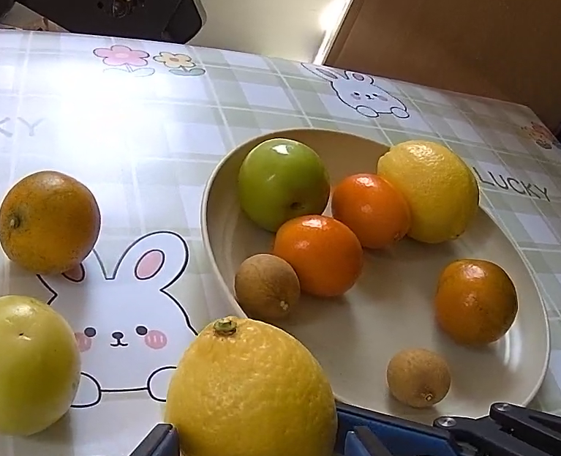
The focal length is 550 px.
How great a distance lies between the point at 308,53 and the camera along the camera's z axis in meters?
1.217

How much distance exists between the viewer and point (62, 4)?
0.959 metres

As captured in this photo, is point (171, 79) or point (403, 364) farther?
point (171, 79)

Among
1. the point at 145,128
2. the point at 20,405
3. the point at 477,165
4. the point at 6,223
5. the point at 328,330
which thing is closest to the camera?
the point at 20,405

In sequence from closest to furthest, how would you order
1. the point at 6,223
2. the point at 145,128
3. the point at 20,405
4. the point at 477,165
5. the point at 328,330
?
the point at 20,405 → the point at 6,223 → the point at 328,330 → the point at 145,128 → the point at 477,165

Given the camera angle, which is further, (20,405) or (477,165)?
(477,165)

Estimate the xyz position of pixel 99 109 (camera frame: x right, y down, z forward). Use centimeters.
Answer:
(-10.3, -7.1, 30.3)

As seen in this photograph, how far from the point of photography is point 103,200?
251 mm

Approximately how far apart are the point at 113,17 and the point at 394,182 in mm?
832

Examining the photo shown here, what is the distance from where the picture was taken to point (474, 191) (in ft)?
0.919

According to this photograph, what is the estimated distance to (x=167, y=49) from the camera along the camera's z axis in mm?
387

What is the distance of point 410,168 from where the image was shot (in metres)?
0.281

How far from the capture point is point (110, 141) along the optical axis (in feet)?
0.936

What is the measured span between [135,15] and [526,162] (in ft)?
2.434

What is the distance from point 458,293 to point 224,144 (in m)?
0.156

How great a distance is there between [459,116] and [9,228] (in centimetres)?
41.1

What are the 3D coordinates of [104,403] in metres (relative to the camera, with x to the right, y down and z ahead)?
(-0.062, 0.060, 0.180)

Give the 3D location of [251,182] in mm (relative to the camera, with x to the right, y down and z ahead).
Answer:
(-13, -21, 249)

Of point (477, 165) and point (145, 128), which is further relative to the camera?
point (477, 165)

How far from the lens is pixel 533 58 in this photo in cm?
58.1

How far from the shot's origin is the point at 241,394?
13.5 cm

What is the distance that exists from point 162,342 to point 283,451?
3.47 inches

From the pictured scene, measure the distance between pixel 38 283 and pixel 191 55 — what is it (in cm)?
23.8
